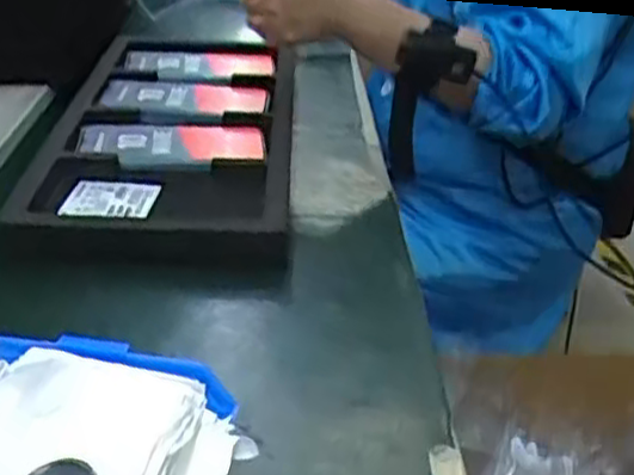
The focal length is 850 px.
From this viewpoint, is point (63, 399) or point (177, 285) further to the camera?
point (177, 285)

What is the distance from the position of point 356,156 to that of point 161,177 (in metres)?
0.277

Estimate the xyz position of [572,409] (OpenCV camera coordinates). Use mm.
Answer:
(279, 188, 932)

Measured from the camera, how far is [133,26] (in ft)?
4.673

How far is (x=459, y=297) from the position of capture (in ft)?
3.410

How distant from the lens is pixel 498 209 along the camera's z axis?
105.5cm

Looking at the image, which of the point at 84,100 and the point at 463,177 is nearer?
the point at 84,100

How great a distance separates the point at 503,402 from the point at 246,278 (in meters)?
0.400

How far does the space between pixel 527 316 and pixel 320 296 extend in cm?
56.7

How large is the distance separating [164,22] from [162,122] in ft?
2.125

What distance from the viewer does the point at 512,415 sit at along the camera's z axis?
92.4 centimetres

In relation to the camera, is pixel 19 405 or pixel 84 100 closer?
pixel 19 405

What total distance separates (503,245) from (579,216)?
0.339ft

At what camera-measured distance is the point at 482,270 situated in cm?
106.8

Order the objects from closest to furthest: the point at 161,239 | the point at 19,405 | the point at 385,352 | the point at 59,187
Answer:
the point at 19,405, the point at 385,352, the point at 161,239, the point at 59,187

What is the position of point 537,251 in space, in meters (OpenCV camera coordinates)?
(0.271, 0.017, 1.049)

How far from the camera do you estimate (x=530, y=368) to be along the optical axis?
35.14 inches

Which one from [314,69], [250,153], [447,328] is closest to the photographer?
[250,153]

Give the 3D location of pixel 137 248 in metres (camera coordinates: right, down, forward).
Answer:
(-0.137, 0.009, 0.648)

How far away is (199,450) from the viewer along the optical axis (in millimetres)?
430

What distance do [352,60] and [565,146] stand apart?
0.345 meters

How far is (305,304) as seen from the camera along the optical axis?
0.614m

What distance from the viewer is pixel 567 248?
106.9 centimetres
